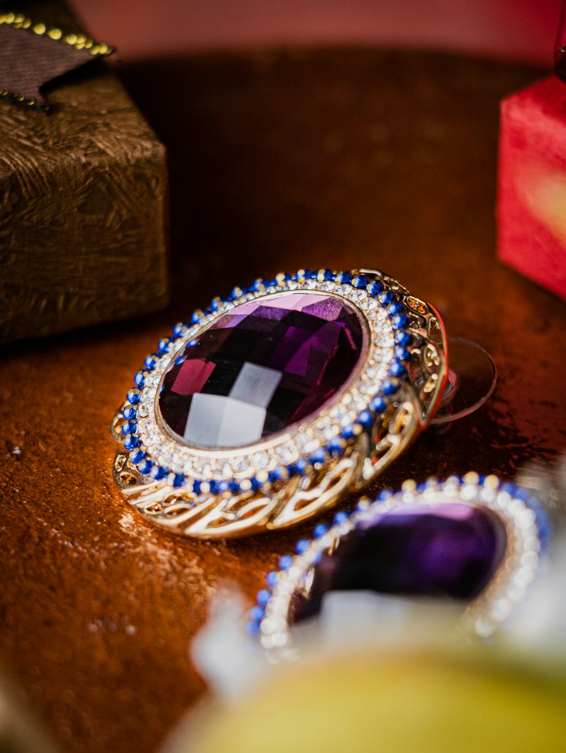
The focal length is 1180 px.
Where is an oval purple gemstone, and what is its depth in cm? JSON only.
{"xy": [412, 555], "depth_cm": 8.6}
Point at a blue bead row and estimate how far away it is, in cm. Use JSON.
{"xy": [332, 443], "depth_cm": 8.9}
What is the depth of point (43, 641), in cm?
8.9
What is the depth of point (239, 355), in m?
0.095
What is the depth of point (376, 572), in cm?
8.6
